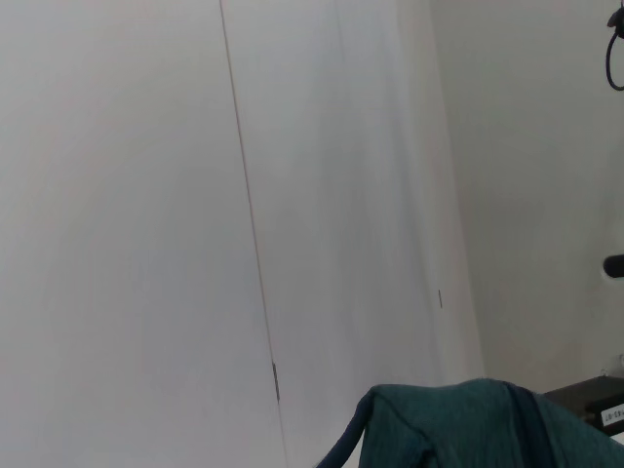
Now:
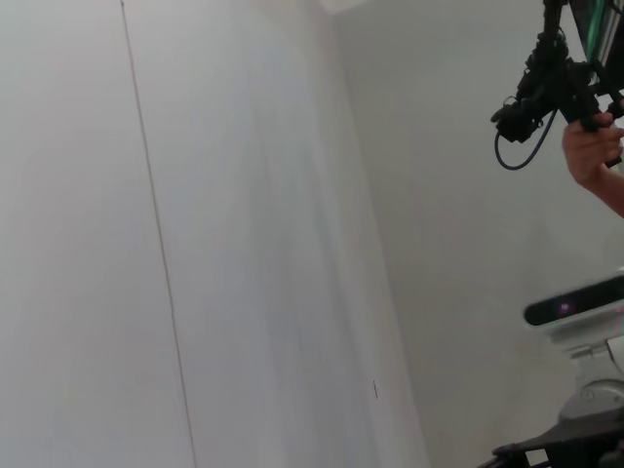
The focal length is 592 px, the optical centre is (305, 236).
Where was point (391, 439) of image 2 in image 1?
[455, 349]
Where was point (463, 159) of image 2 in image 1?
[555, 62]
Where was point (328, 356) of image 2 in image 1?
[399, 263]
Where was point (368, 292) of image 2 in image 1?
[440, 201]
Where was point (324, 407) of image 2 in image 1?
[393, 312]
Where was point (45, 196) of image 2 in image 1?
[130, 69]
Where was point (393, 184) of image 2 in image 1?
[473, 89]
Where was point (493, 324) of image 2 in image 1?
[571, 241]
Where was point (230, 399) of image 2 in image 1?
[307, 295]
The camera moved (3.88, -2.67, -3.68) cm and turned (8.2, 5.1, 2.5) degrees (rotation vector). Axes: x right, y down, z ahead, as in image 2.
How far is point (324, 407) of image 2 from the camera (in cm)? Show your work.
Same point in image 1: (393, 312)
Lens distortion: small
With the camera's turn undone = (393, 312) rotated by (-8.2, -5.1, -2.5) degrees = (347, 396)
Shift in x = 347 - 324 = 23 px
Pixels from centre = 347 - 305 = 42 px
Depth = (focal length * move right - pixels from centre * move ahead) / shift = (592 * 3.88 - 42 * (-3.68)) / 23 = (2296.96 - (-154.56)) / 23 = 2451.52 / 23 = 106.6 cm
